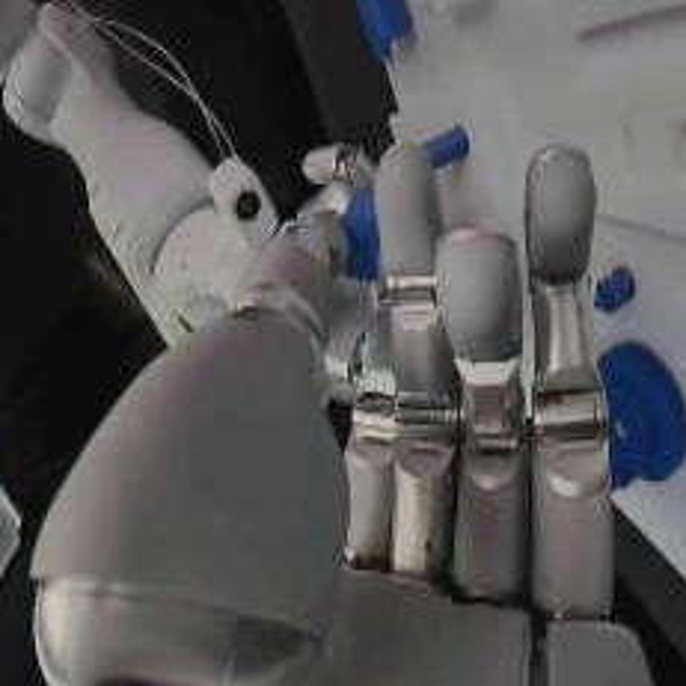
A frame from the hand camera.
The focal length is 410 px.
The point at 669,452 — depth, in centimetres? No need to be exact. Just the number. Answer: 15
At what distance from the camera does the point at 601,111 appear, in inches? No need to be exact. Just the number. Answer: 5
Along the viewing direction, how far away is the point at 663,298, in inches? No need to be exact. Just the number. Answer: 6
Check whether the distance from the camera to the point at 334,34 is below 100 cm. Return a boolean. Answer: True
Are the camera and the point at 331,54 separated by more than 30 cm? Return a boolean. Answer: True
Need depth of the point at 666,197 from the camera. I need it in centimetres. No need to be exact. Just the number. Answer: 12
